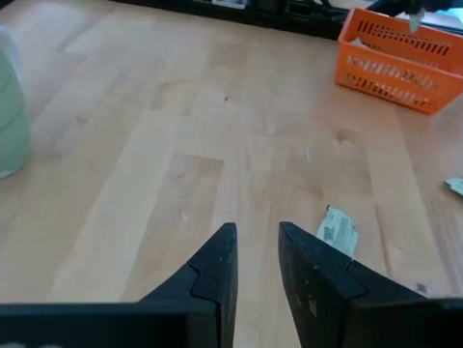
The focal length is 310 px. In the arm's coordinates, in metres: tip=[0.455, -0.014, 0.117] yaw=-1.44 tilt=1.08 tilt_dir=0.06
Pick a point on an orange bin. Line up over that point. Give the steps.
Orange bin: at (413, 68)
Where the gripper would land: (218, 331)
Offset right in the picture: about 0.200 m
Offset up in the picture: about 0.252 m
Picture right, in the arm's axes = (cos(yaw), sin(yaw)) = (cos(-1.44), sin(-1.44)) = (0.130, -0.991)
Picture up, in the arm's axes = (-sin(yaw), cos(yaw)) = (0.991, 0.130)
Move = offset right * picture right + offset up * picture up = 0.200 * (0.130, -0.991) + 0.252 * (0.991, 0.130) = (0.276, -0.165) m
Target = tip + move = (0.455, -0.014) + (0.276, -0.165) = (0.731, -0.179) m
Distance to move = sqrt(0.276^2 + (-0.165)^2) = 0.322 m
Lined up before the move (within 0.02 m)? 0.322 >= 0.02, so no
